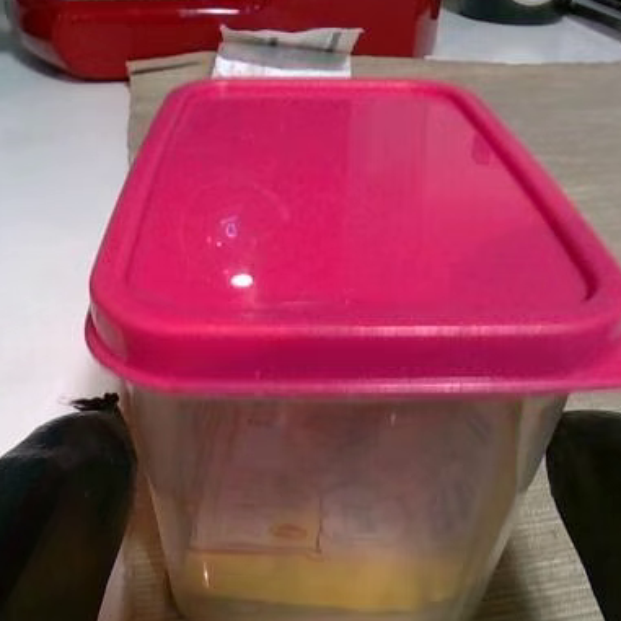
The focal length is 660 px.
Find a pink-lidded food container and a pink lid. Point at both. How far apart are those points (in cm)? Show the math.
Pink-lidded food container: pixel (354, 302), depth ≈ 8.0 cm
Pink lid: pixel (318, 237), depth ≈ 9.3 cm
Offset in the image plane ≈ 1.1 cm
Depth offset = 9.3 - 8.0 = 1.3 cm
Distance = √(offset in the image plane² + depth offset²) = √(1.1² + 1.3²) = 1.7 cm
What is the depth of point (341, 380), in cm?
7.4
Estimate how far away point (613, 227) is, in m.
0.238
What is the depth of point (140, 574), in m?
0.124
